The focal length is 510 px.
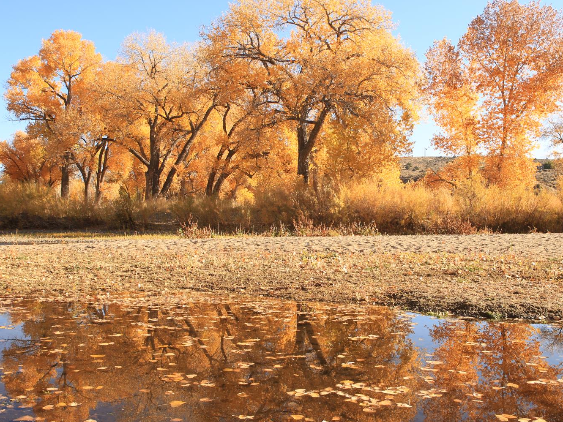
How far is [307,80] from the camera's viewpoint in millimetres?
23953

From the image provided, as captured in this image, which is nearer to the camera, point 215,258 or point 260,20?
point 215,258

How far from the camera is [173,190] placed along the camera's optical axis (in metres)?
45.3

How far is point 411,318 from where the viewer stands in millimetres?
7073

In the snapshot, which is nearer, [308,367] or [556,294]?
[308,367]

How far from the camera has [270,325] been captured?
6620mm

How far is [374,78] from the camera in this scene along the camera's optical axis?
25364 mm

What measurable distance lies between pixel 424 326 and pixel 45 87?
40.9 metres

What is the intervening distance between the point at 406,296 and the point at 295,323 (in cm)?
234

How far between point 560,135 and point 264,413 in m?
57.0

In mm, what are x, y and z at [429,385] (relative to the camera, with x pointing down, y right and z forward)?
(1532, 1298, 4437)

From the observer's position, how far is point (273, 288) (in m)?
9.14

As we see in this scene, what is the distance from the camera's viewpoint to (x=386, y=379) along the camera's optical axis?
15.1 ft

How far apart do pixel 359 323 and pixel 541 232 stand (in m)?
14.7

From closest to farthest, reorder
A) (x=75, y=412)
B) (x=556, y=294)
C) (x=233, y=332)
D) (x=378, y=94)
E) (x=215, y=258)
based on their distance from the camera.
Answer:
1. (x=75, y=412)
2. (x=233, y=332)
3. (x=556, y=294)
4. (x=215, y=258)
5. (x=378, y=94)

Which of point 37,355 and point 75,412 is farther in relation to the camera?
point 37,355

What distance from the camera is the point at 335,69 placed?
2372 centimetres

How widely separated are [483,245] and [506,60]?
775 inches

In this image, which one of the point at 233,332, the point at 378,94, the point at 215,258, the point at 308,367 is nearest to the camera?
the point at 308,367

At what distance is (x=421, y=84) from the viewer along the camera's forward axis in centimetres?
2864

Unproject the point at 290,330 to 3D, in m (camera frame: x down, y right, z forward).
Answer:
(1.48, 0.11, 6.31)

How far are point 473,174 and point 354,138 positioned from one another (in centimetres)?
711

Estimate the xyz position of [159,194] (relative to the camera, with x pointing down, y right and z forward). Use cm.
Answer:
(-107, -769, 3284)
